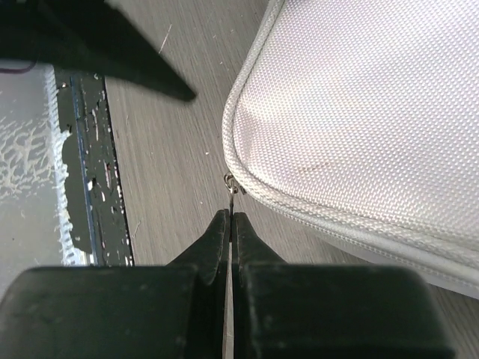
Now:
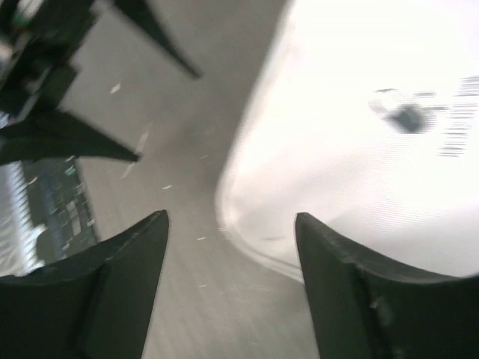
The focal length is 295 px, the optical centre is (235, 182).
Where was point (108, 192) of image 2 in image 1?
[125, 99]
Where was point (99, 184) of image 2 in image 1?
[119, 91]
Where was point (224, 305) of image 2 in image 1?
hidden
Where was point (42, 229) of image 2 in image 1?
[67, 134]
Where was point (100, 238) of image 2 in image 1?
[115, 145]
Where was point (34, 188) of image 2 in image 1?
[65, 93]
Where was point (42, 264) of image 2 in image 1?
[65, 167]
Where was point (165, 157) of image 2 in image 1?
[181, 63]
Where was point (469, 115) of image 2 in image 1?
out of view
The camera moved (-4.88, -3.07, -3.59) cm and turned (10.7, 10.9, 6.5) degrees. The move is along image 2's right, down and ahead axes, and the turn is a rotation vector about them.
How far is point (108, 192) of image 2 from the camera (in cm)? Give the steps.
In image 1: (125, 99)
Lens distortion: small
Without the rotation = (125, 99) rotated by (-10.7, -10.9, -6.5) degrees = (54, 168)
Shift in x = 54 - 108 = -54 px
Pixels from centre = 54 - 235 = -181 px
Depth = (focal length × move right - pixels from centre × move ahead) / shift = (295 × (-4.88) - (-181) × (-3.59)) / (-54) = (-1439.6 - 649.79) / (-54) = -2089.39 / (-54) = 38.7 cm
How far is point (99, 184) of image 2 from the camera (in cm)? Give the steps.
In image 1: (119, 91)
Lens distortion: small
Without the rotation = (119, 91) rotated by (-10.7, -10.9, -6.5) degrees = (47, 160)
Shift in x = 47 - 99 = -52 px
Pixels from centre = 47 - 235 = -188 px
Depth = (focal length × move right - pixels from centre × move ahead) / shift = (295 × (-4.88) - (-188) × (-3.59)) / (-52) = (-1439.6 - 674.92) / (-52) = -2114.52 / (-52) = 40.7 cm
